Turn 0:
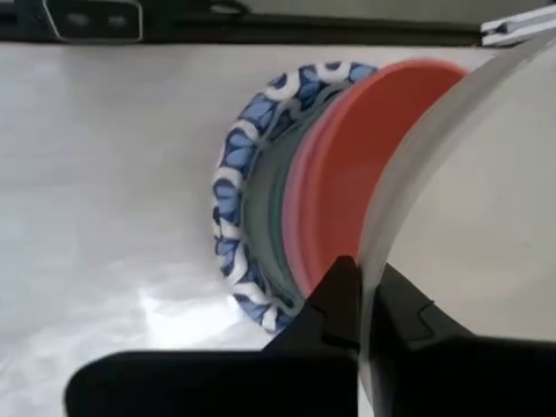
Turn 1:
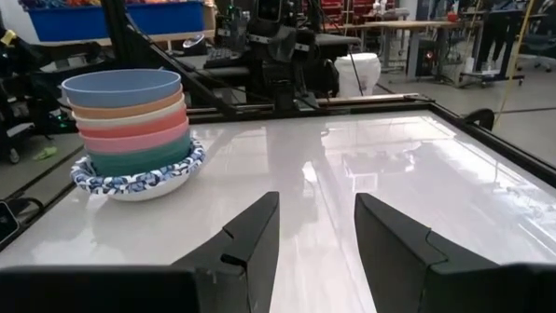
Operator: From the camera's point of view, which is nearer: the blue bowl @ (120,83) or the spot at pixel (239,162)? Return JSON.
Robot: {"estimate": "blue bowl @ (120,83)"}
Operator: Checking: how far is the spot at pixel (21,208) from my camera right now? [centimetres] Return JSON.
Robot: {"estimate_cm": 43.6}
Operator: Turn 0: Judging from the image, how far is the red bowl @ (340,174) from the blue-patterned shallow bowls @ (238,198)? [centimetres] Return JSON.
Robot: {"estimate_cm": 6.7}
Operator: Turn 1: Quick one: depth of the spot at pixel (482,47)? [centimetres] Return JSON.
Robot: {"estimate_cm": 404.0}
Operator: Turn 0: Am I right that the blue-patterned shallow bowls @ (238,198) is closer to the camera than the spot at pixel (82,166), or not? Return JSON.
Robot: {"estimate": true}
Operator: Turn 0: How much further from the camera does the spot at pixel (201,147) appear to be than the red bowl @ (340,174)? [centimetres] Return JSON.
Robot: {"estimate_cm": 10.1}
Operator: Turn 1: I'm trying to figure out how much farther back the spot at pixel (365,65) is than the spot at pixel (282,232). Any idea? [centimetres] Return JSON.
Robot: {"estimate_cm": 270.7}
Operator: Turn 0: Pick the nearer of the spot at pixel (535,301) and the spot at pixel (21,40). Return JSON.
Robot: {"estimate": "spot at pixel (535,301)"}
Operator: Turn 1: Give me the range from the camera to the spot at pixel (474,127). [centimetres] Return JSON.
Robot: {"estimate_cm": 60.9}
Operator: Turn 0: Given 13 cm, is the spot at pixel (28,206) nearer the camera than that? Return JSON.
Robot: {"estimate": false}
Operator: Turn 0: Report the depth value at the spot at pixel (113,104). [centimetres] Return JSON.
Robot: {"estimate_cm": 25.0}
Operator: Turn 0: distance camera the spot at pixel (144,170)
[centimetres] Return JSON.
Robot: {"estimate_cm": 25.6}
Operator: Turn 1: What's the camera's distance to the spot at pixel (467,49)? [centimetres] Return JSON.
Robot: {"estimate_cm": 422.8}
